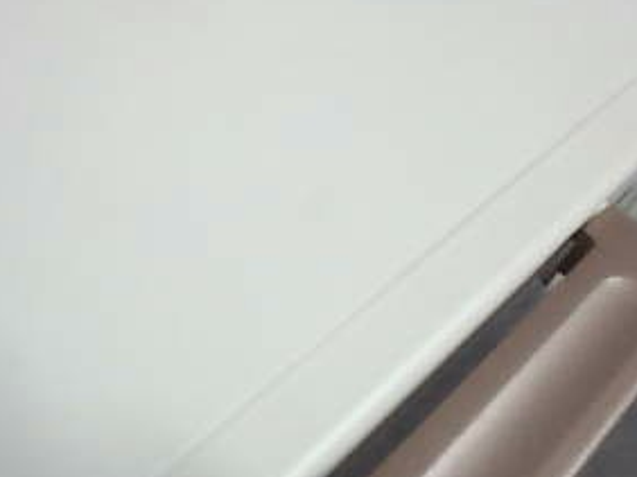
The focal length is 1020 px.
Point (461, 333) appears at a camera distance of 0.148 m.
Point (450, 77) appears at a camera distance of 0.183 m.
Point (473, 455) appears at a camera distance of 0.154 m.
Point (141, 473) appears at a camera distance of 0.119 m.
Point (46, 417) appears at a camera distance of 0.120 m.
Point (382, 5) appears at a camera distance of 0.191 m.
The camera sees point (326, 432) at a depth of 0.129 m.
